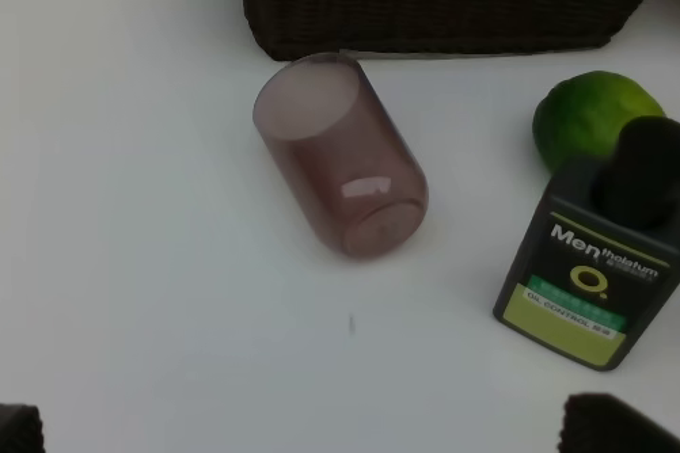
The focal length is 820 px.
open gripper how much for the mauve cup? Roughly is fine. Write numbers in words.
Answer: Six centimetres
What's the depth to the dark green black-capped bottle? Roughly is fine. Write numbers in words.
Answer: Thirty-four centimetres
What does the mauve cup measure lengthwise? Roughly is fine. Write numbers in words.
Answer: Eleven centimetres
